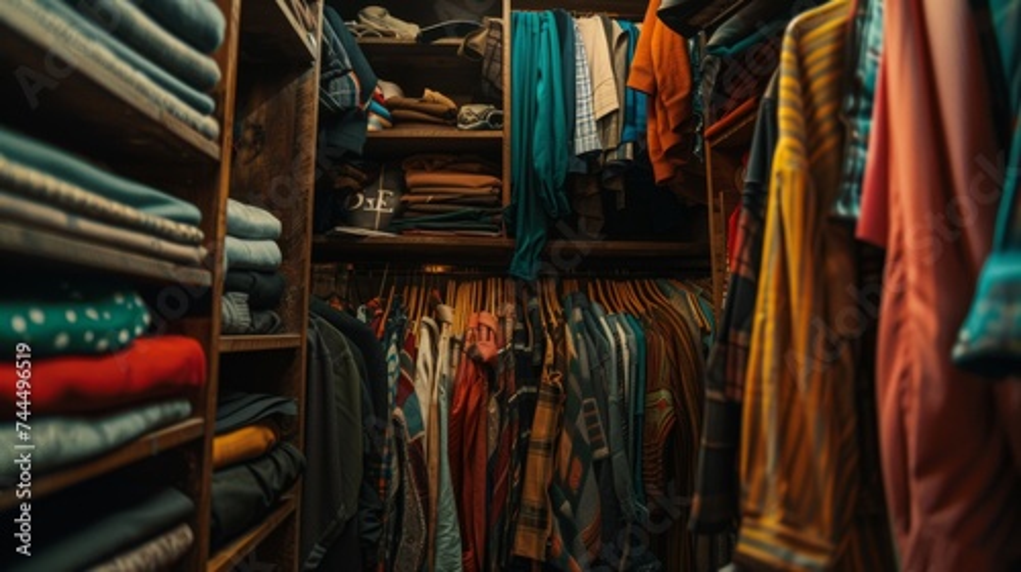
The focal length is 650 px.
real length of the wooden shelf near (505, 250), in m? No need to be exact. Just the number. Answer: 1.5
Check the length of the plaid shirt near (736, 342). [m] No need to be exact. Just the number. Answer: 0.7
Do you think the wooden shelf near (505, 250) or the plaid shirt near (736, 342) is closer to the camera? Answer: plaid shirt
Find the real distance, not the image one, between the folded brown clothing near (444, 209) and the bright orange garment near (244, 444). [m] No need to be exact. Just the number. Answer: 1.2
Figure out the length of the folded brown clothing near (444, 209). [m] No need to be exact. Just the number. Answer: 0.4
